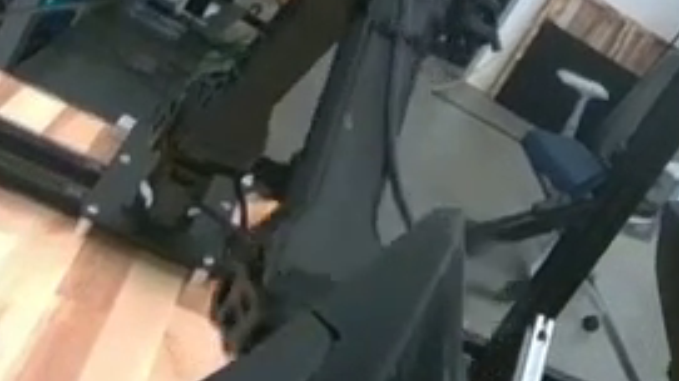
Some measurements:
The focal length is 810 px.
Quick one: depth of pixel column 567, row 206?
=> 75.8 cm
Camera distance of pixel column 289, row 377?
=> 6.6 cm
From the camera's viewpoint, is pixel column 266, row 349 closer in than pixel column 284, row 93?
=> yes
I'm wondering how far pixel column 284, row 93 is from pixel column 266, row 349.
=> 62.4 cm
Camera distance of pixel column 146, row 36?
=> 296.7 cm
